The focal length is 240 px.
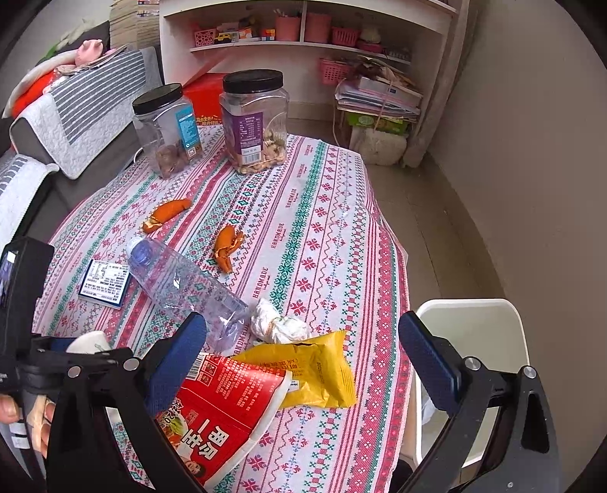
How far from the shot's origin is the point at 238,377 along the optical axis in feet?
0.494

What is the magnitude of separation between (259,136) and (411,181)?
735 mm

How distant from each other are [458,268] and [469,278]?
0.049 metres

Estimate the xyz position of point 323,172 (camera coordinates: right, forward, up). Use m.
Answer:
(0.034, 0.390, 0.125)

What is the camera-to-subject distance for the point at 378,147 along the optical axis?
2.693 feet

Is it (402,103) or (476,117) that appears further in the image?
(402,103)

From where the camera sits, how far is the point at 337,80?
830 millimetres

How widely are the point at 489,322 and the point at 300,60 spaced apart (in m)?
1.233

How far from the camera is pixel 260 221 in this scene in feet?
1.064

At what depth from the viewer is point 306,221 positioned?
0.319m

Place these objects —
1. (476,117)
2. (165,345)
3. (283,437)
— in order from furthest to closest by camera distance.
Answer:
(476,117) > (283,437) > (165,345)

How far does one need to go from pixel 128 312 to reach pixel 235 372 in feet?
0.588

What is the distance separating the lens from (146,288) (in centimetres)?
20.6

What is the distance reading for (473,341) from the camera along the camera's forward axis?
325 mm

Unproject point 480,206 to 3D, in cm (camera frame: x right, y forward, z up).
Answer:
(57.0, 60.2, 13.0)

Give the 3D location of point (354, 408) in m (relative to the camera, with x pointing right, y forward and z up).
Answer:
(0.050, 0.186, -0.157)

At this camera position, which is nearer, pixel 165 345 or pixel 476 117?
pixel 165 345

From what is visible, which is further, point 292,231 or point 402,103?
point 402,103

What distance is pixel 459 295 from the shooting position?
56.5 centimetres

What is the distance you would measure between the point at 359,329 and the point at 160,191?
0.380 m

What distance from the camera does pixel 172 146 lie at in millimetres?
342

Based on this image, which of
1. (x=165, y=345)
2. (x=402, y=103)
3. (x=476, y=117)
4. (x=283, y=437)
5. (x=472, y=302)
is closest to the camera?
(x=165, y=345)

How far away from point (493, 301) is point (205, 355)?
0.375 metres
